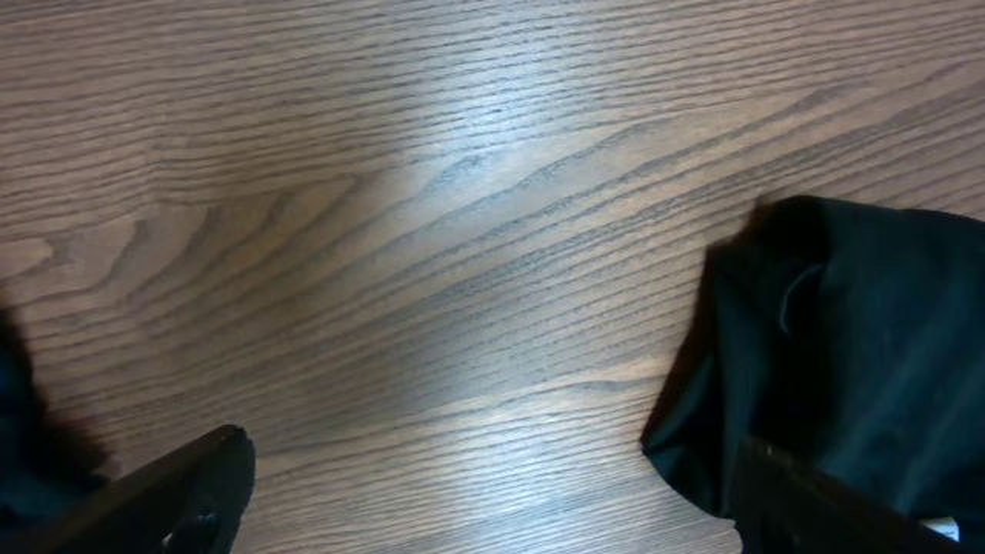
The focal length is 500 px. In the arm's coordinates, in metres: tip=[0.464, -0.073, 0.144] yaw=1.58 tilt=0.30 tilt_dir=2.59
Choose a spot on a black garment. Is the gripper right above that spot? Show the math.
Black garment: at (836, 371)
Going straight down, the gripper lands at: (441, 285)
Gap right in the picture: about 0.177 m
Gap up in the picture: about -0.035 m
Picture right, in the arm's axes = (cos(yaw), sin(yaw)) = (cos(1.58), sin(1.58)) = (-0.009, 1.000)
Picture up, in the arm's axes = (-sin(yaw), cos(yaw)) = (-1.000, -0.009)
Move = gap right * picture right + gap up * picture up = 0.177 * (-0.009, 1.000) + (-0.035) * (-1.000, -0.009) = (0.033, 0.177) m
New position = tip + move = (0.464, -0.073) + (0.033, 0.177) = (0.497, 0.104) m
Length of the move = sqrt(0.033^2 + 0.177^2) = 0.180 m
Lined up (within 0.02 m)? 0.180 >= 0.02, so no
